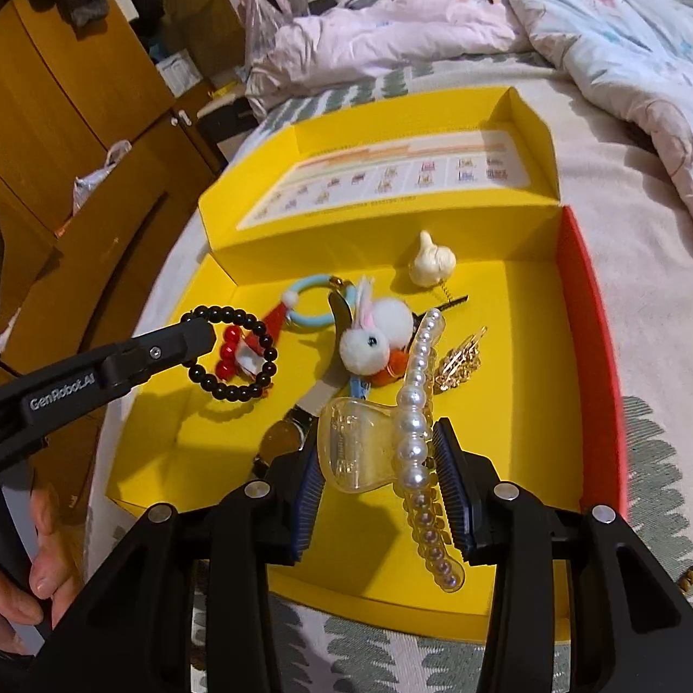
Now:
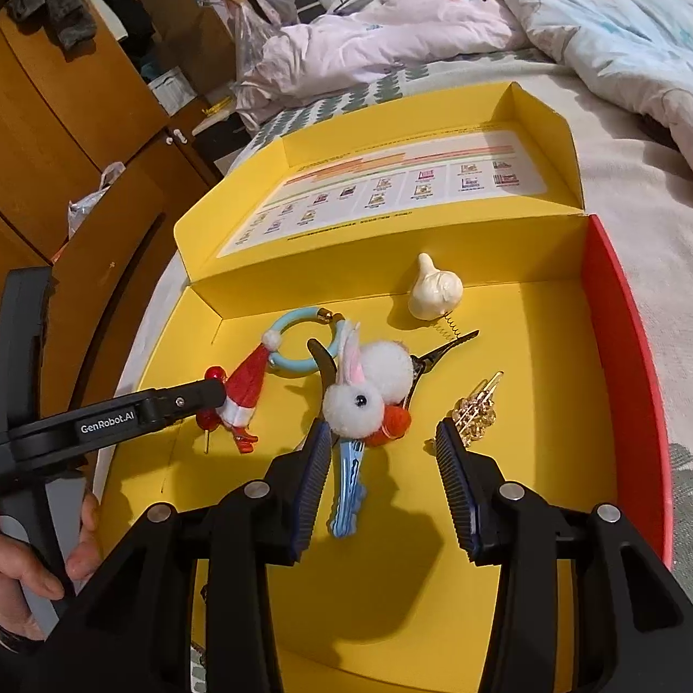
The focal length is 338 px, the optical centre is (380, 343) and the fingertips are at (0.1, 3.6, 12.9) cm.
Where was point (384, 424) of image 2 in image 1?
[389, 364]
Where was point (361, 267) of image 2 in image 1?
[369, 242]
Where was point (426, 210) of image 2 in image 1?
[428, 196]
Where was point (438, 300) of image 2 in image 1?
[435, 269]
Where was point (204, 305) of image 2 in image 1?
[222, 272]
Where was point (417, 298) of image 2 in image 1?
[418, 267]
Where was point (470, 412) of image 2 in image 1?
[459, 359]
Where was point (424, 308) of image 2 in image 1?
[423, 275]
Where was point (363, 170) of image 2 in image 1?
[371, 159]
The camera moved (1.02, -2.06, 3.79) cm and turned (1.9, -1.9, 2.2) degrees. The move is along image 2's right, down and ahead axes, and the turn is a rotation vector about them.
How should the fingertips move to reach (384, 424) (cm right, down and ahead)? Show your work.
Match in image 1: (389, 364)
Lens distortion: small
With the camera's turn undone = (389, 364) rotated by (-1.9, 1.9, -2.2) degrees = (401, 375)
Parallax in y = 375 - 424 = -49 px
Pixels from centre = 375 - 343 = 32 px
Depth = (focal length * move down - pixels from centre * move ahead) / parallax = (338 * (-2.06) - 32 * 3.79) / (-49) = (-696.28 - 121.28) / (-49) = -817.56 / (-49) = 16.7 cm
Right of the camera = (x - centre x) * depth / focal length = (384 - 380) * 16.7 / 338 = 0.2 cm
Down from the camera = (y - centre y) * depth / focal length = (424 - 343) * 16.7 / 338 = 4.0 cm
From the fingertips = (right, down, depth) - fingertips = (0.2, 4.0, 16.7) - (0.1, 3.6, 12.9) = (0.1, 0.4, 3.8) cm
Would closing now pinch that exact spot? no
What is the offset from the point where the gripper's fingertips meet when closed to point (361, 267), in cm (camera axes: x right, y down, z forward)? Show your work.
Match in image 1: (369, 242)
Lens distortion: too large to triangulate
Depth ≈ 22.6 cm
Right of the camera = (x - centre x) * depth / focal length = (361 - 380) * 22.6 / 338 = -1.3 cm
Down from the camera = (y - centre y) * depth / focal length = (267 - 343) * 22.6 / 338 = -5.1 cm
From the fingertips = (right, down, depth) - fingertips = (-1.3, -5.1, 22.6) - (0.1, 3.6, 12.9) = (-1.4, -8.7, 9.7) cm
Would closing now pinch that exact spot? no
